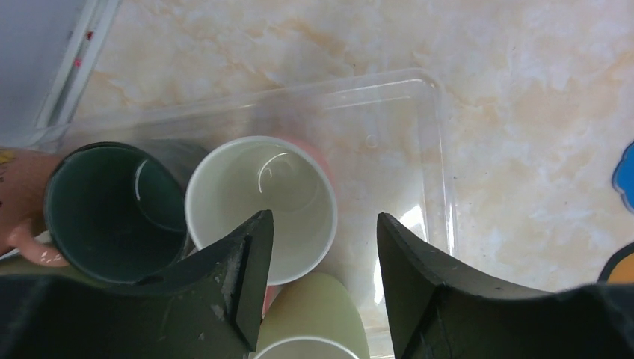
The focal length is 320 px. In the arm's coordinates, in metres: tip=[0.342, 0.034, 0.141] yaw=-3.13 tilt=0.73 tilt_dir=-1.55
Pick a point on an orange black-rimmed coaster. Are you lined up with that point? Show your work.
Orange black-rimmed coaster: pixel (617, 273)
Spot straight below the gripper: (322, 207)
Gap right in the image ≈ 0.258 m
Gap up in the image ≈ -0.078 m
Image right, in the arm's axes = (cos(yaw), sin(yaw)) = (cos(-3.13), sin(-3.13)) = (-1.000, -0.012)
Image up, in the arm's axes = (-sin(yaw), cos(yaw)) = (0.012, -1.000)
Move = gap right × image right + gap up × image up = 0.258 × (-1.000, -0.012) + (-0.078) × (0.012, -1.000) = (-0.259, 0.075) m
Goal = tip + move = (0.342, 0.034) + (-0.259, 0.075) = (0.083, 0.109) m
Length of the move = √((-0.259)² + 0.075²) = 0.270 m
Lined up (within 0.02 m)? 0.270 ≥ 0.02, so no
